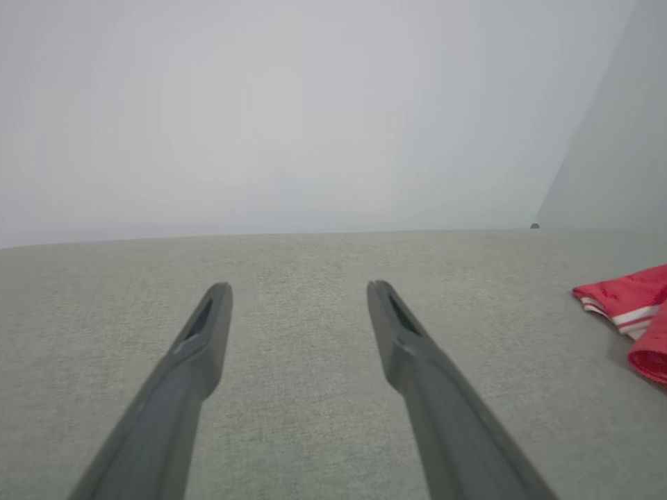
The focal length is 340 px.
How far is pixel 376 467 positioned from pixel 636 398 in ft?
0.619

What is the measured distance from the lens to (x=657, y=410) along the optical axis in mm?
235

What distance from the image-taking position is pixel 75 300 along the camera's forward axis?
260 mm

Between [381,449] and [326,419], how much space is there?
1.32 inches

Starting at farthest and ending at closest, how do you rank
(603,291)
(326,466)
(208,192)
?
1. (208,192)
2. (603,291)
3. (326,466)

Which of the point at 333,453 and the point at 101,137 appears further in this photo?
the point at 101,137

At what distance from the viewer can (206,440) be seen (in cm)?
18.4

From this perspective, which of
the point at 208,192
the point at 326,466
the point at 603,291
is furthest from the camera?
the point at 208,192

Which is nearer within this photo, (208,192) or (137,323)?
(137,323)

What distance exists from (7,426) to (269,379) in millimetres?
155

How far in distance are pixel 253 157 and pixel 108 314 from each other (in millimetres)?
323

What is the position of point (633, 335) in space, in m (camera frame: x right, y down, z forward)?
(0.246, 0.070, 0.295)

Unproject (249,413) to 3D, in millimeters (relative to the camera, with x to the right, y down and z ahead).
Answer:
(-50, 97, 199)

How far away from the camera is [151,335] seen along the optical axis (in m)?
0.238

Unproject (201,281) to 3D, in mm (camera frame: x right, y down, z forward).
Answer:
(-118, 28, 293)

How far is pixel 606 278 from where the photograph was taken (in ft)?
1.196

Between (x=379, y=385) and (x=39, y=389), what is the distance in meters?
0.216

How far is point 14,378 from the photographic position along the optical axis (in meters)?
0.198

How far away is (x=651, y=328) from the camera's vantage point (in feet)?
0.973

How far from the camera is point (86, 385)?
201mm

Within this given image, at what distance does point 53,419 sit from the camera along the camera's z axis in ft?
0.593

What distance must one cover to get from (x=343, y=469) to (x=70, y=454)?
0.147m

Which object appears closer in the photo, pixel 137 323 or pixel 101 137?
pixel 137 323
